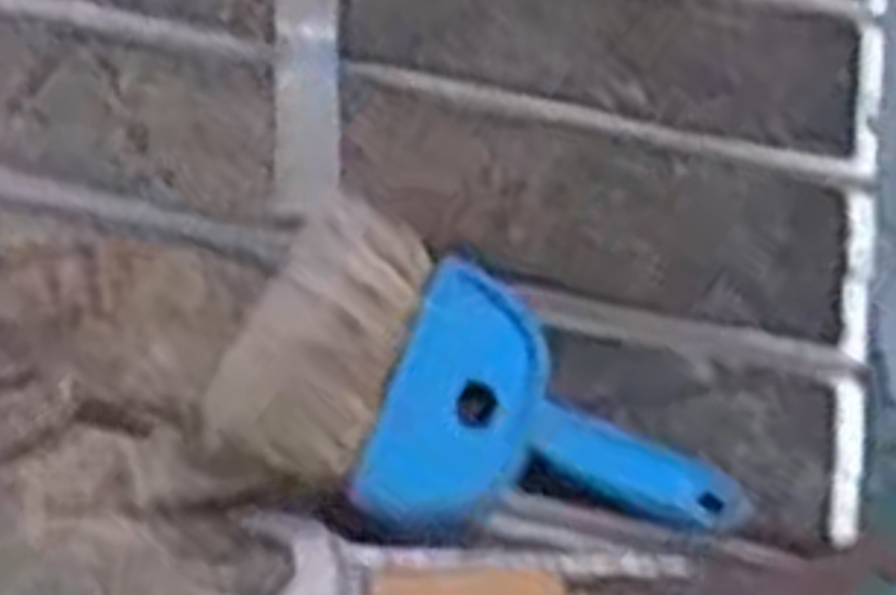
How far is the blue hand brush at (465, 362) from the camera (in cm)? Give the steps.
Edges: (276, 268), (740, 526)
True size across the view ≈ 19.0 cm
Size in the image = √((740 − 276)² + (526 − 268)²) = 531 px
Focal length ≈ 1990 px
Distance = focal length × true size / size in the image = 1990 × 19.0 / 531 = 71.2 cm
